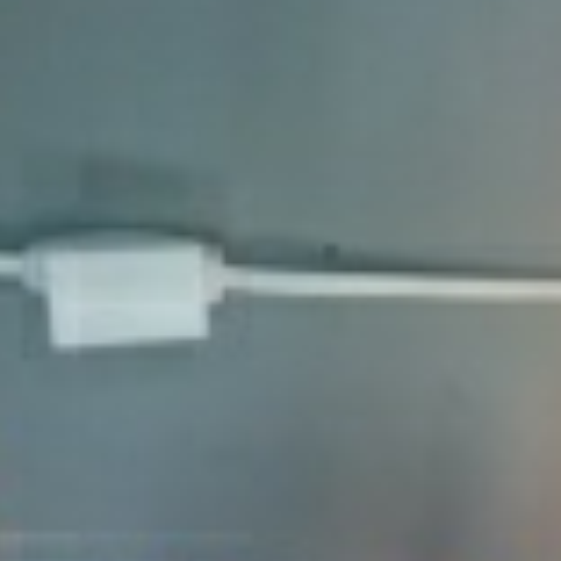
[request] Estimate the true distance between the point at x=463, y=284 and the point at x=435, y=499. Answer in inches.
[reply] 3.3 in
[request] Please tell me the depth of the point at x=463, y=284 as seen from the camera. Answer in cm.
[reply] 33.2 cm
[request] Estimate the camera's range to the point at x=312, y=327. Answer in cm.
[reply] 34.7 cm
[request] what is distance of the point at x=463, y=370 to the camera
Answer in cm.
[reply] 34.9 cm
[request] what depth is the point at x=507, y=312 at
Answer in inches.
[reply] 13.4 in
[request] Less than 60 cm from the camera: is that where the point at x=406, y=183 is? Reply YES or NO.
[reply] YES
